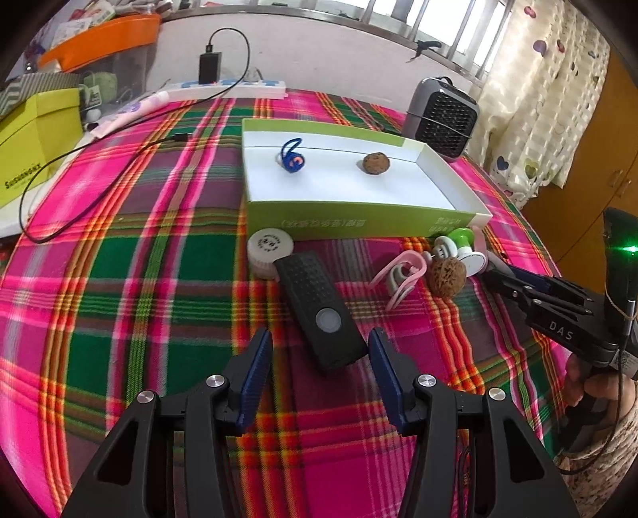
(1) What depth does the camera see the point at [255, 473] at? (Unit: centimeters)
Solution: 8.4 cm
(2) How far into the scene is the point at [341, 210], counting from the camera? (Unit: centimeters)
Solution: 15.8 cm
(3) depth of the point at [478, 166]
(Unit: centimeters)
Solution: 43.4 cm
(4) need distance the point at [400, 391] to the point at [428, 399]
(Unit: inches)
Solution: 0.4 in
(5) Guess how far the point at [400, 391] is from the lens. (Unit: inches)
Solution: 2.9 in
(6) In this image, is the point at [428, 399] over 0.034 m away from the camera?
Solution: Yes
